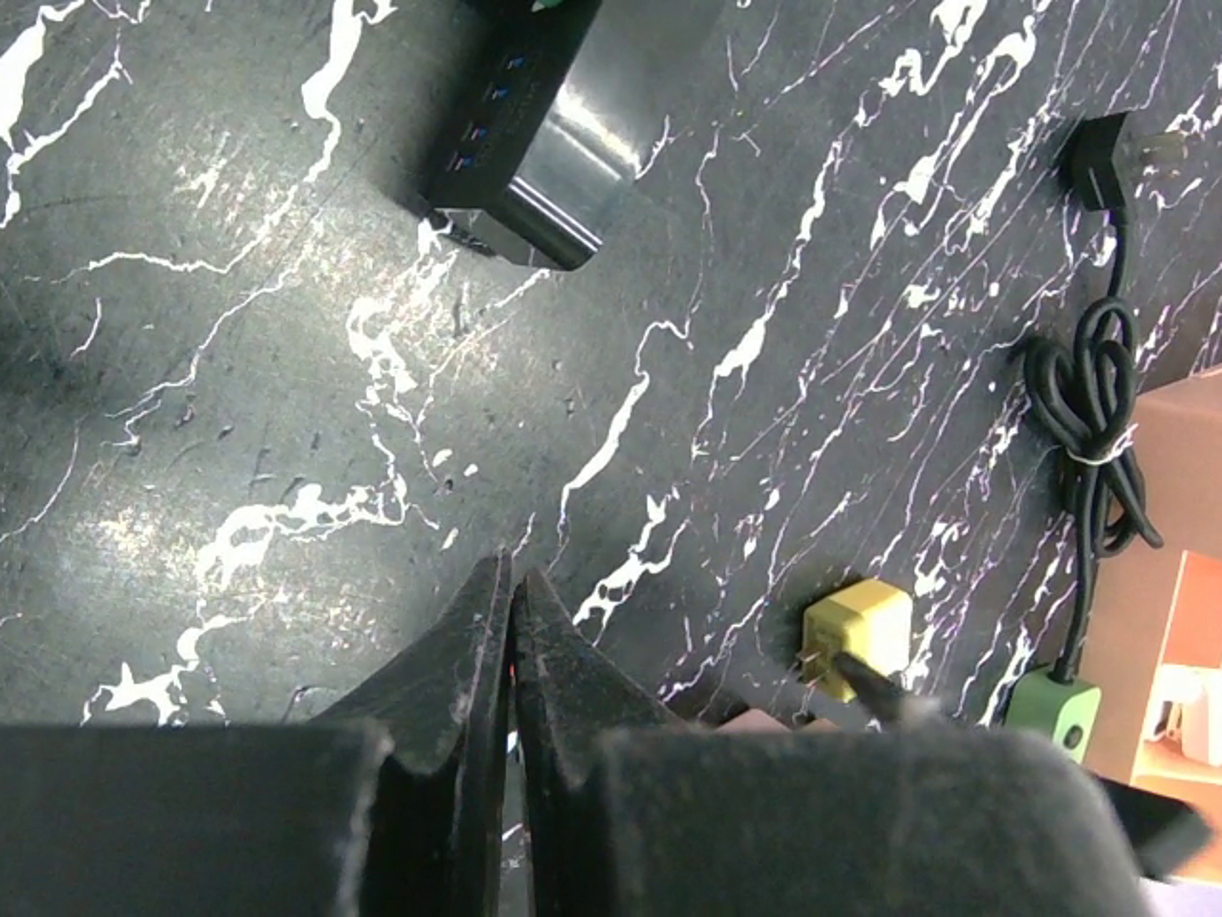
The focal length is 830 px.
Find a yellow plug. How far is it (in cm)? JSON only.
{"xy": [860, 621], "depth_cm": 35.7}
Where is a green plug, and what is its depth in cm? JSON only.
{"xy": [1051, 705], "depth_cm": 48.5}
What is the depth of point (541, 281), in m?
0.26
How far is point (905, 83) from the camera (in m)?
0.32
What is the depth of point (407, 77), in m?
0.23
